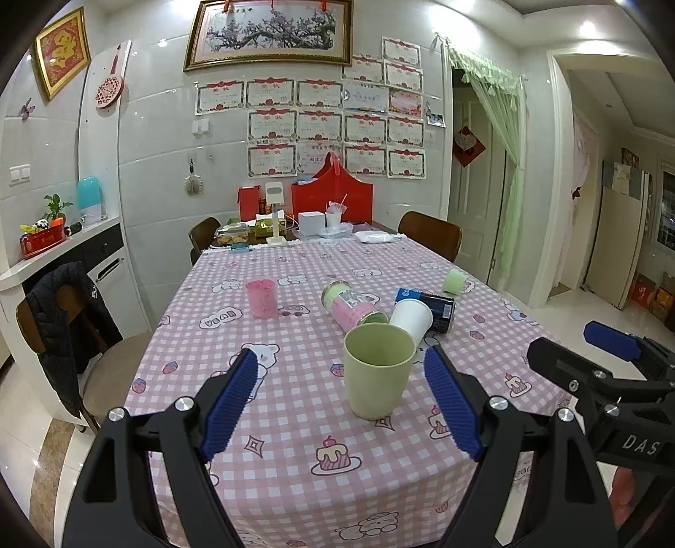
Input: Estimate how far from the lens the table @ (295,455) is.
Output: 0.242 m.
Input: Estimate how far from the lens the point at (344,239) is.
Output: 1.023 m.
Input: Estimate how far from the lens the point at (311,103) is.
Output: 1.198 m.
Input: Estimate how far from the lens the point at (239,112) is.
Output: 1.113 m.
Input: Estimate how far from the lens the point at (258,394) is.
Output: 0.324 m.
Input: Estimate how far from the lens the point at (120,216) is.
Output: 1.092 m.
